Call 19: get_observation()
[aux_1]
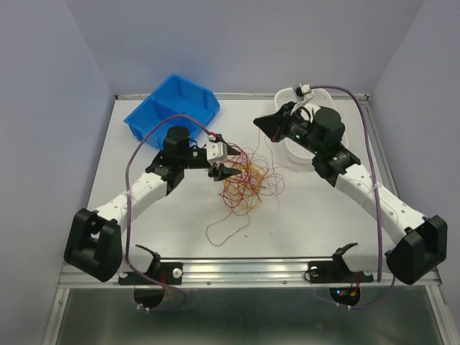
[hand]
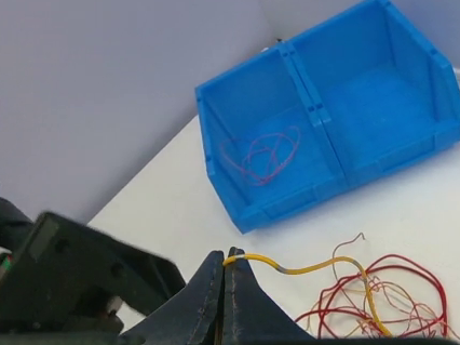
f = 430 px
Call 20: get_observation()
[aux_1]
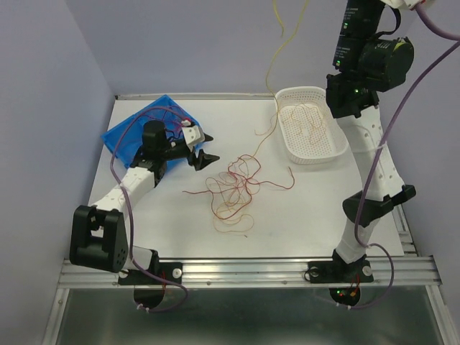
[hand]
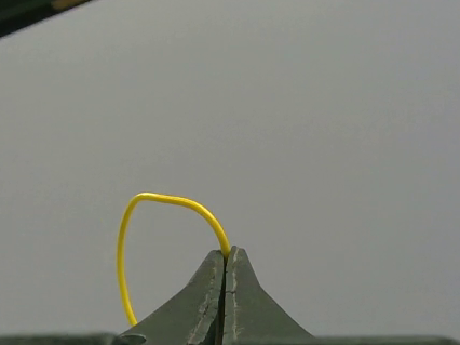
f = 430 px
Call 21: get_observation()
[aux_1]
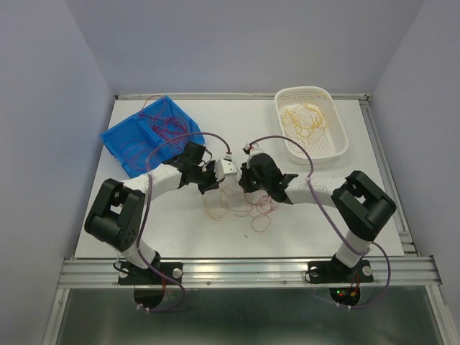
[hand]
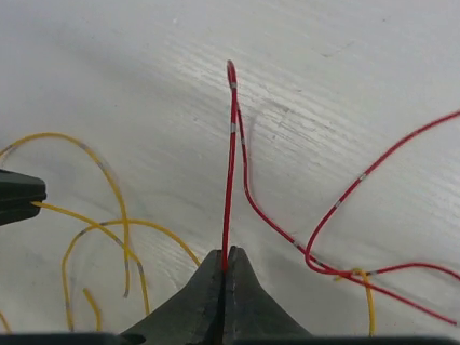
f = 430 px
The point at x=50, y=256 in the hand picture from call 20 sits 0.53 m from the camera.
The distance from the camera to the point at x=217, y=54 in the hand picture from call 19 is 0.84 m.
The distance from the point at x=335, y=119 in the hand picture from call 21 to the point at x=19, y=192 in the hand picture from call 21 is 0.12 m.
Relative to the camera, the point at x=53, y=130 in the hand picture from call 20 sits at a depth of 0.56 m.
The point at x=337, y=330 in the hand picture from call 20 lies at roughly 0.47 m from the camera.
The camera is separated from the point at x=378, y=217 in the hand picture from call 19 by 0.51 m.
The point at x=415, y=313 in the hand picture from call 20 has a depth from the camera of 0.46 m.
